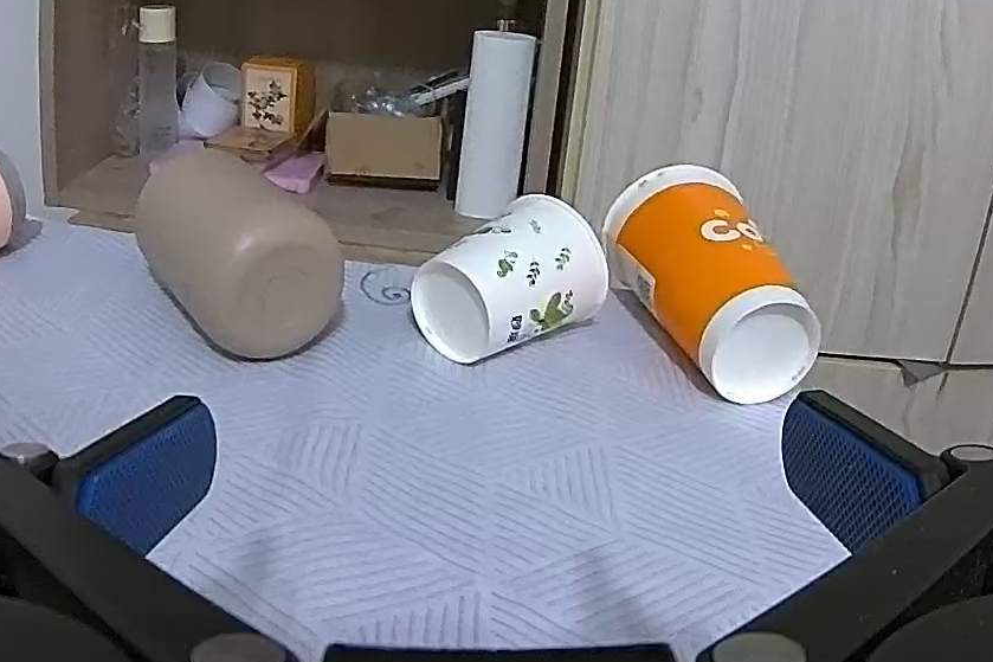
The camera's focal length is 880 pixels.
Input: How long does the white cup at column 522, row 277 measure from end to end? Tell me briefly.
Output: Somewhere around 0.097 metres.
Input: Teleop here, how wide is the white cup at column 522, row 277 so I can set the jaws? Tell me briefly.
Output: Somewhere near 0.059 metres.
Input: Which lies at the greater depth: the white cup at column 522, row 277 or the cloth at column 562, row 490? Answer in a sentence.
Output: The white cup is further away.
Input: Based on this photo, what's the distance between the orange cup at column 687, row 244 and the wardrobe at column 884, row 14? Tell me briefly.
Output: Around 0.343 metres, point to point.
